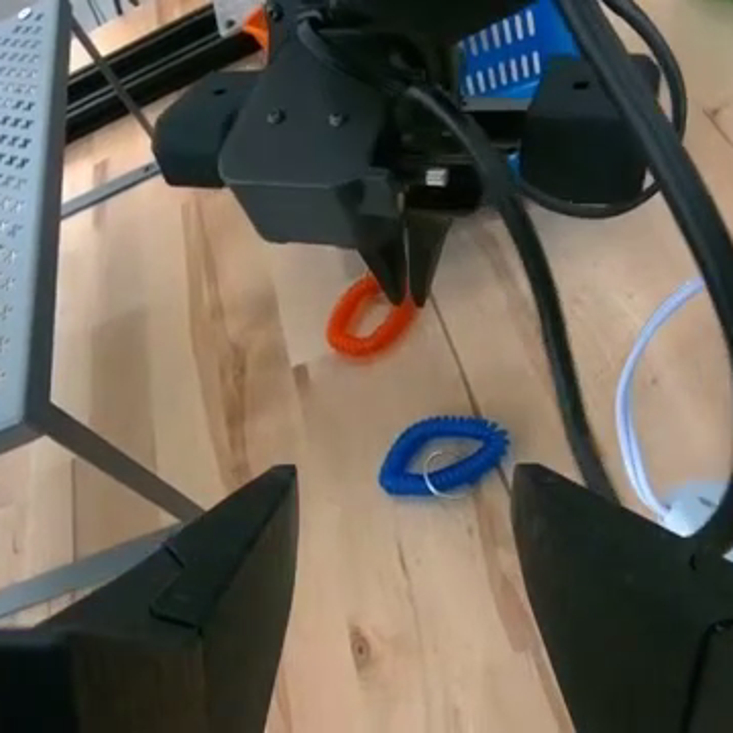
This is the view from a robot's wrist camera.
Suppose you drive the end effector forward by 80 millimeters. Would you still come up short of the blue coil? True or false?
True
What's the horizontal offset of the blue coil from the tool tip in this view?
30 millimeters to the right
